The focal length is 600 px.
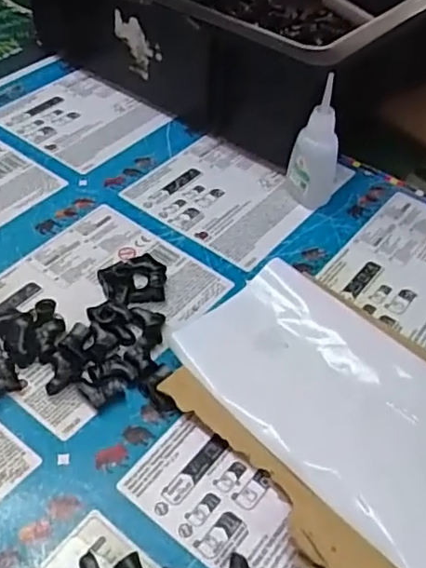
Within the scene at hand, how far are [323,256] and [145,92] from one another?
20.6cm

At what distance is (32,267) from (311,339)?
0.167 m

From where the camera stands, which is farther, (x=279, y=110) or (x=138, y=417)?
(x=279, y=110)

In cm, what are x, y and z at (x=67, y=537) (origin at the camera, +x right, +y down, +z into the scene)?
(-6.1, 10.6, 25.3)

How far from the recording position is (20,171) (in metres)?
0.416

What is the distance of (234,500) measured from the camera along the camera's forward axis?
26.7 centimetres

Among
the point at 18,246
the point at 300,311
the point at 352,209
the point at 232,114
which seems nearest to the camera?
the point at 300,311

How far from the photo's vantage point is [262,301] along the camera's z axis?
12.92 inches

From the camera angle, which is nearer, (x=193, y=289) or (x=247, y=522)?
(x=247, y=522)

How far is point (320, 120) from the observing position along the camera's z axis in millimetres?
367

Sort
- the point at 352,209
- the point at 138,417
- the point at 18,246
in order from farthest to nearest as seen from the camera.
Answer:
the point at 352,209, the point at 18,246, the point at 138,417

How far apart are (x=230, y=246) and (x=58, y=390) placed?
14.0cm

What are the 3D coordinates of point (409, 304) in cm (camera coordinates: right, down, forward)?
(11.3, 1.1, 35.1)

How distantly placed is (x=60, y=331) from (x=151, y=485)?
0.098m

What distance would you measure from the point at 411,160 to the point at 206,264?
0.627 ft

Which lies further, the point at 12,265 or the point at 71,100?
the point at 71,100

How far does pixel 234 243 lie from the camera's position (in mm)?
379

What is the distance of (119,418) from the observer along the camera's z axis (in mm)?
291

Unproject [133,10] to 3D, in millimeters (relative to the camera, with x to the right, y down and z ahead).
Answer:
(-56, -191, 420)

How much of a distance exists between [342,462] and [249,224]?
17.0 cm

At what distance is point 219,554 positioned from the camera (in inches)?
9.92

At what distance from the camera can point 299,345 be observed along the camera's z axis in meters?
0.315

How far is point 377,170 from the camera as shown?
43.3 cm
